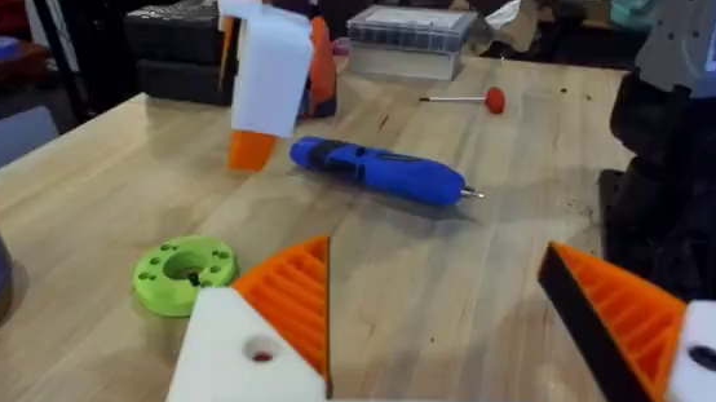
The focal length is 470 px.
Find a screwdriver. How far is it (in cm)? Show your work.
Position in the image: (415, 179)
Opposite edges: (291, 147), (483, 195)
Size in pixels = sqrt((483 - 291)^2 + (195 - 147)^2) = 198 px
Real size: about 22.4 cm
Distance from the camera = focal length * real size / size in pixels = 470 * 22.4 / 198 = 53.2 cm
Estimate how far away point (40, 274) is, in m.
0.44
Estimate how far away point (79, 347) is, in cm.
36.7
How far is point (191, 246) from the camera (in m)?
0.43
